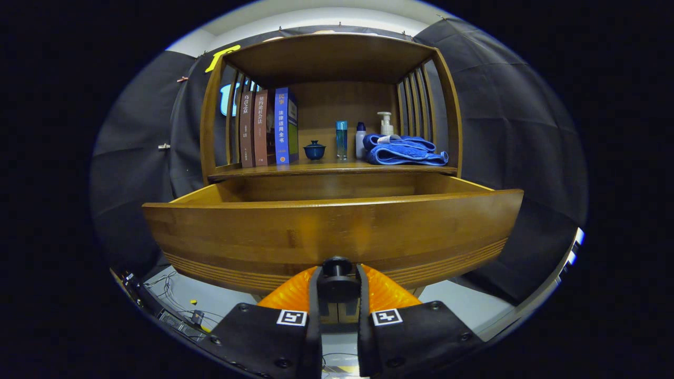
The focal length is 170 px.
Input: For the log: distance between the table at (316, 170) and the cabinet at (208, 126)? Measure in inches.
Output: approximately 10.7 inches
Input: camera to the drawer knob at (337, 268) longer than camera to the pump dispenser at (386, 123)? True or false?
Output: false
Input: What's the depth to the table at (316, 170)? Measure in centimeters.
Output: approximately 29.1 centimeters
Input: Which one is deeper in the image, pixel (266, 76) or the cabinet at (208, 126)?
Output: pixel (266, 76)
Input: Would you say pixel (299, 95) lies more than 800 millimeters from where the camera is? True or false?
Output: false
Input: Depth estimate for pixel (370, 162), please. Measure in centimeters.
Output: approximately 36.1 centimeters
